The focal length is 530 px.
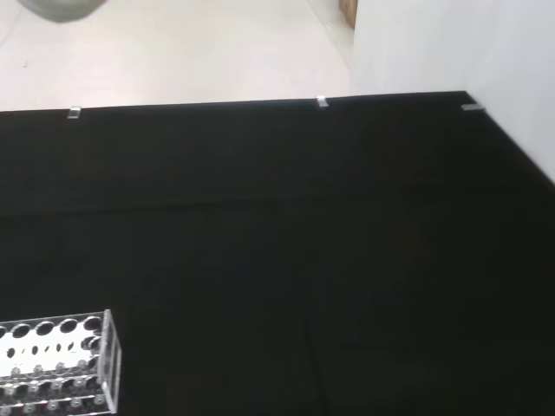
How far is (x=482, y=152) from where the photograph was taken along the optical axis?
993 mm

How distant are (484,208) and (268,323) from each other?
0.423 m

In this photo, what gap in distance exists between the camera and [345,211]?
840 mm

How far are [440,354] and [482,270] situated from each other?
17.1 centimetres

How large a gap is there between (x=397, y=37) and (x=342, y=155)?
2.386ft

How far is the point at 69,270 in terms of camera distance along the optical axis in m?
0.717

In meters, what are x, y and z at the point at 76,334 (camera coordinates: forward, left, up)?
(0.555, 0.211, -0.131)

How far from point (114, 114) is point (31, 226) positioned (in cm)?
34.5

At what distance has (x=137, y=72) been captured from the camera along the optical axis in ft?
9.106

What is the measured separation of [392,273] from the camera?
0.735 meters

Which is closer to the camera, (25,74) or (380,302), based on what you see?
(380,302)

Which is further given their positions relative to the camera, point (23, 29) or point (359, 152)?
point (23, 29)

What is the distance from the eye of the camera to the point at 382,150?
38.92 inches

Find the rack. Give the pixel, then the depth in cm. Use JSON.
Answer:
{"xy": [59, 360], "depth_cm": 54.2}

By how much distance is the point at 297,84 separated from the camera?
271.9 cm

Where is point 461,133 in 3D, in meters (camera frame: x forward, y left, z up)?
(1.048, -0.357, 0.149)

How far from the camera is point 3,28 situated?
318.9 centimetres

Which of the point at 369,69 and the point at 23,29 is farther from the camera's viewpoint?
the point at 23,29
